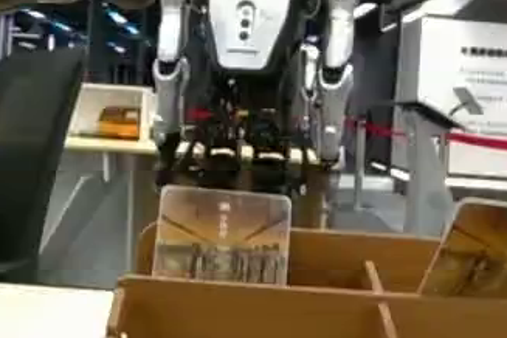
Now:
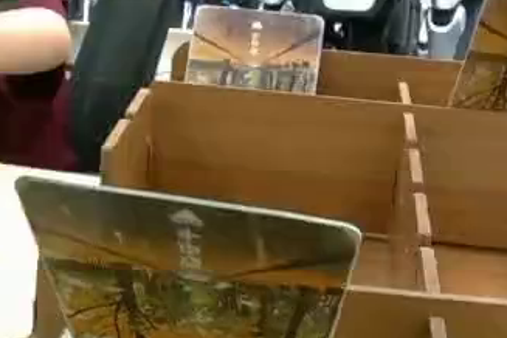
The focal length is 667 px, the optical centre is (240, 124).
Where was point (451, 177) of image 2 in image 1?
out of view
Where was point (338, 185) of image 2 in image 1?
out of view
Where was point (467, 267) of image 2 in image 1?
out of view
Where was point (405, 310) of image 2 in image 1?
out of view
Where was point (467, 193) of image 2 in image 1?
out of view
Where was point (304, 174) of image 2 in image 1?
out of view
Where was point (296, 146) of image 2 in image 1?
out of view
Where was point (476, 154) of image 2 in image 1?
out of view
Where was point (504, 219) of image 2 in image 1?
out of view
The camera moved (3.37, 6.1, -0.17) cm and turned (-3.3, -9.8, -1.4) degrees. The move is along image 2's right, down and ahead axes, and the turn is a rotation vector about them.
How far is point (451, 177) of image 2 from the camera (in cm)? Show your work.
Match in image 1: out of view, so can't triangulate
Depth ≈ 24.9 cm
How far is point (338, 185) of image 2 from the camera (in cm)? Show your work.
Match in image 1: out of view, so can't triangulate
Depth ≈ 25.7 cm
